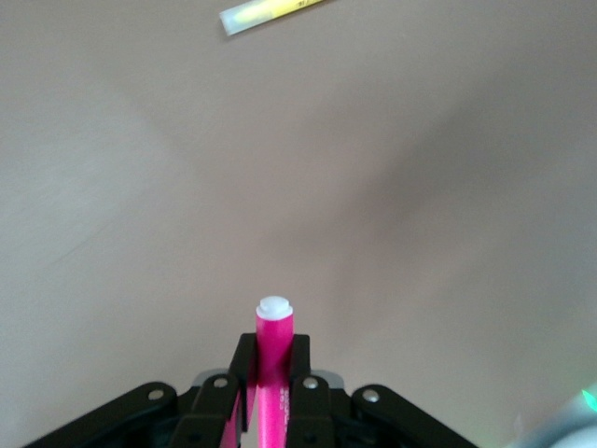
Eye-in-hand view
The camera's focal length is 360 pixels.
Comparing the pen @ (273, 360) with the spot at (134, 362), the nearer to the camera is the pen @ (273, 360).
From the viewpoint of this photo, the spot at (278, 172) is 0.302 m away.
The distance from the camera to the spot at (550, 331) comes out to 0.380 m.
